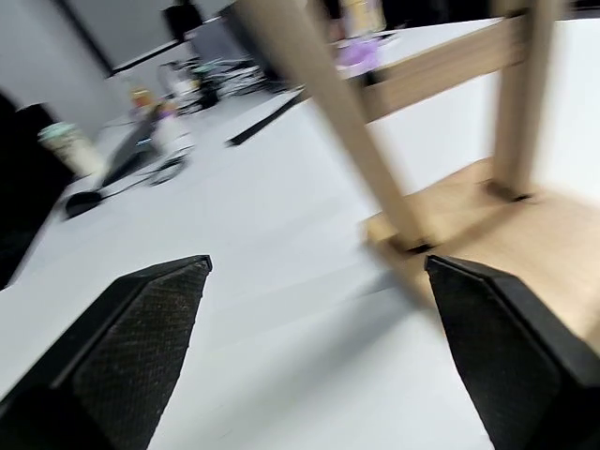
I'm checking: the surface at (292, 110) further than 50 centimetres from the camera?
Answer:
yes
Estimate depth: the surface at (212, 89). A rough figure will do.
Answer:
109 centimetres, roughly.
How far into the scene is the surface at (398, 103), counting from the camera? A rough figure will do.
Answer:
Somewhere near 15 centimetres.
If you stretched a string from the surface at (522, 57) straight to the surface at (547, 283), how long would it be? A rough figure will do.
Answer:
14 centimetres
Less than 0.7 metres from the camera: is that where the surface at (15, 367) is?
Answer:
yes
